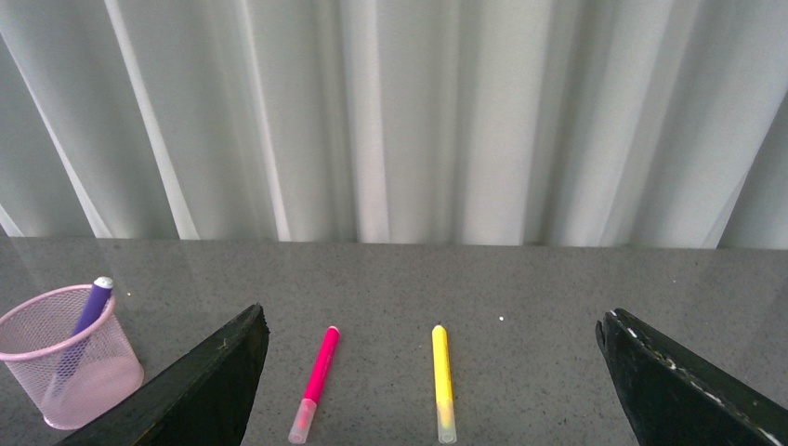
Do we move right or left to line up with the cup at 64,355?
left
Do we move right or left to line up with the pink pen at 315,381?
left
With 4 inches more along my pointing direction, would I still be short of the cup at 64,355? Answer yes or no.
yes
What distance along the pointing axis separates the jaws from the pink pen at 315,381 in inches?
around 8 inches
As seen by the hand camera, should the hand move up or down to line up on the pink pen at 315,381?
down
Gripper frame: the cup at 64,355's up/down offset from the tool axis in inches?
down by 8 inches
